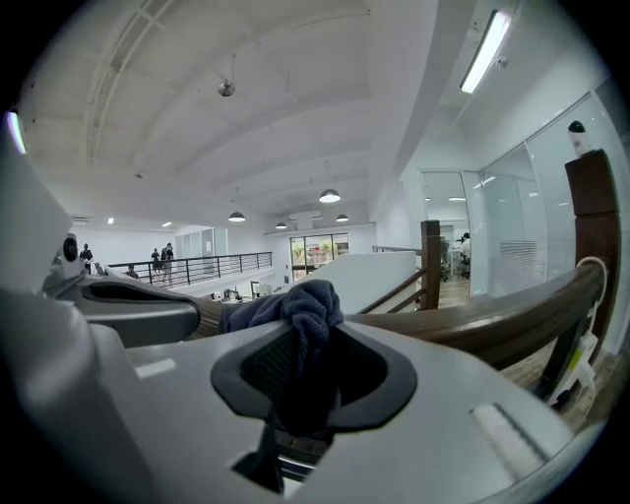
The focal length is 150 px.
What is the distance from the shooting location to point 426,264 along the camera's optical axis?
4.091 ft

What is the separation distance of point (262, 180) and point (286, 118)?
8.154 feet

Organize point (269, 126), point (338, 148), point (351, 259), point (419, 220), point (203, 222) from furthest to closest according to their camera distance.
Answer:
point (203, 222)
point (338, 148)
point (269, 126)
point (419, 220)
point (351, 259)

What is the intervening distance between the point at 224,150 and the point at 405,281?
438.4cm

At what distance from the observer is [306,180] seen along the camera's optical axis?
469.4 centimetres

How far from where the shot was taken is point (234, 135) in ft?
8.196

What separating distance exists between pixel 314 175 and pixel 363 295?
4.101m

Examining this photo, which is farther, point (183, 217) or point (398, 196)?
point (183, 217)

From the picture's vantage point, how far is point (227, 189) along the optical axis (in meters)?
4.658

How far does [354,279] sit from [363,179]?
14.258 feet

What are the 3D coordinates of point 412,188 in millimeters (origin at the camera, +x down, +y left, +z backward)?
(-998, -1601, -2177)

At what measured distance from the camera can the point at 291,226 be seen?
6997mm

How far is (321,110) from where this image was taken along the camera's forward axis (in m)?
2.173

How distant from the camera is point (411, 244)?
2.189 meters

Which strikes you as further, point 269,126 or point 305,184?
point 305,184

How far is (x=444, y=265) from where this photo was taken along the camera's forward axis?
118.37 inches

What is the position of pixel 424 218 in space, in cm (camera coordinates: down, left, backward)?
(-48.5, -175.7, -213.0)
